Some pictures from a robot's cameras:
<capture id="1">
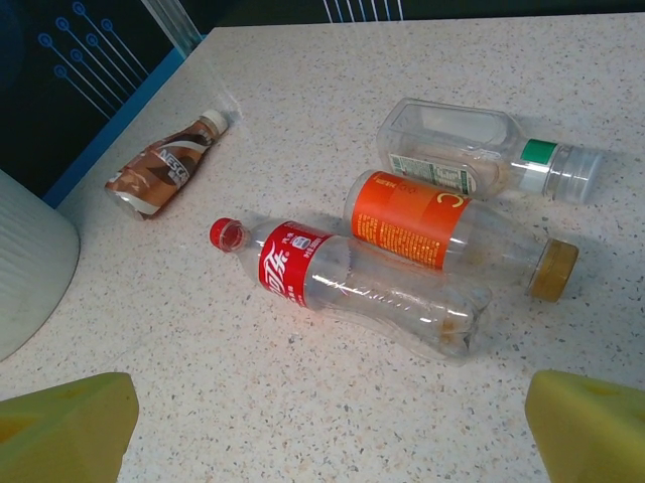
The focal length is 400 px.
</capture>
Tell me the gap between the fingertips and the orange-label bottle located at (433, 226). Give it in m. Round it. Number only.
0.19
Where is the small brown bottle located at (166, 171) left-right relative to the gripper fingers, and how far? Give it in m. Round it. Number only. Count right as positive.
-0.18
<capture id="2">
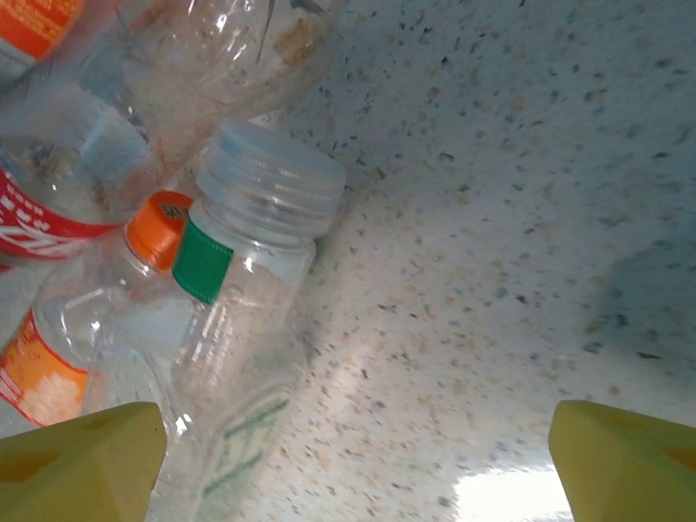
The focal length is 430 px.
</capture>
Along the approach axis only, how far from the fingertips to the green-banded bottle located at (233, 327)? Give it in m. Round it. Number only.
0.03
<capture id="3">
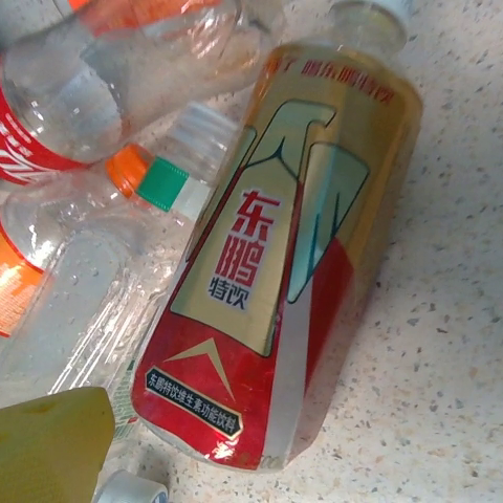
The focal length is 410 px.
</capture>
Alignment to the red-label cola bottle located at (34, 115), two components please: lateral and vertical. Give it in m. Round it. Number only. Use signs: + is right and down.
[-0.13, -0.05]
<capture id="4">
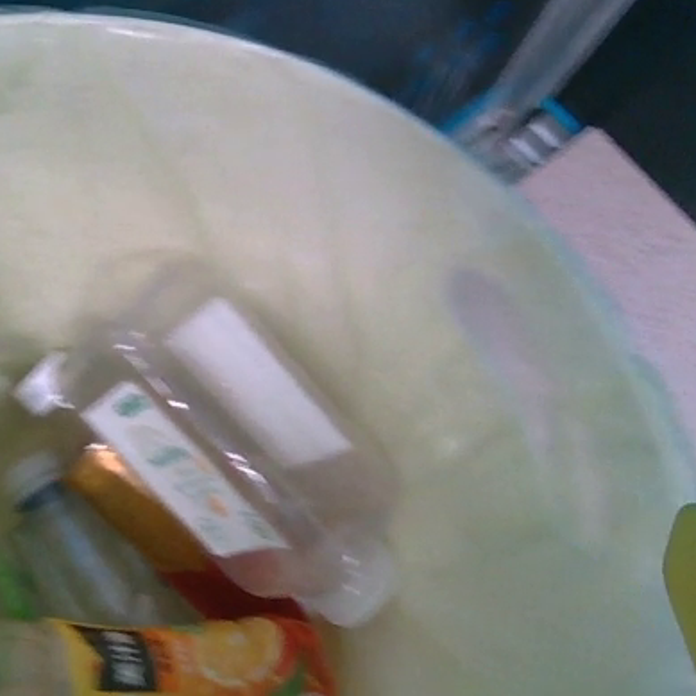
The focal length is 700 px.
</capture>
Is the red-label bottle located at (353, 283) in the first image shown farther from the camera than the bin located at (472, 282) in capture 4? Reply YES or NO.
YES.
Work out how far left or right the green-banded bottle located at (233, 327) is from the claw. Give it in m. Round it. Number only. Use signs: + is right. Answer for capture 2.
-0.04
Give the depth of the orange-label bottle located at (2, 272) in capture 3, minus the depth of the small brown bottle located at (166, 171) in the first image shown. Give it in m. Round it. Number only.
-0.25
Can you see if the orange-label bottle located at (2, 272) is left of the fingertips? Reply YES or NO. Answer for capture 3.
YES.
